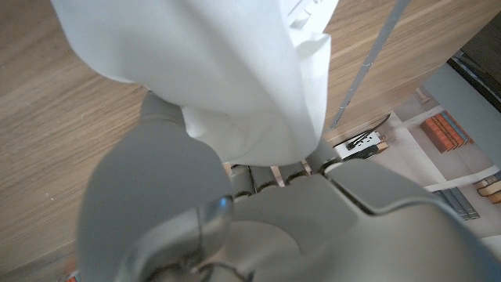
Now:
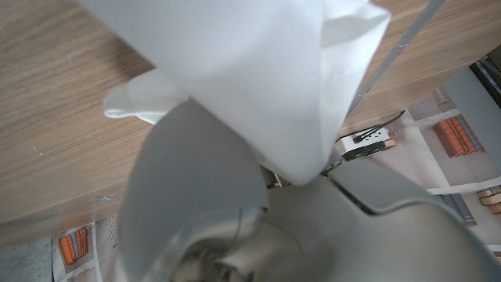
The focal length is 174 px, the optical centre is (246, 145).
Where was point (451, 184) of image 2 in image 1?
[447, 179]
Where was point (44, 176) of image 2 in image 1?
[53, 220]
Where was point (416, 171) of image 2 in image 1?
[411, 170]
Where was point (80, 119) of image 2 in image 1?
[88, 164]
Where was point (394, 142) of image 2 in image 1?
[386, 145]
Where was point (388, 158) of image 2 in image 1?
[383, 160]
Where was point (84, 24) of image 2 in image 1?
[95, 91]
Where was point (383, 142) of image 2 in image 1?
[375, 146]
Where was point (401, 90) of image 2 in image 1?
[380, 98]
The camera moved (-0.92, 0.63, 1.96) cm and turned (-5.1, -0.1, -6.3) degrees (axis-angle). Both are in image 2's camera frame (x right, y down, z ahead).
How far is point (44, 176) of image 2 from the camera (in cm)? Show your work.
Match in image 1: (53, 220)
Lens distortion: small, but non-square pixels can throw off triangulation
Depth by eye ~ 25.1 cm
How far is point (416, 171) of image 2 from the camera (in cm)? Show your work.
Match in image 1: (411, 170)
Lens distortion: small
Corrected for the turn = (411, 170) rotated by (5.1, 0.1, 6.3) degrees = (407, 172)
Shift in x = 407 - 416 = -9 px, too small to triangulate
Depth by eye ~ 55.7 cm
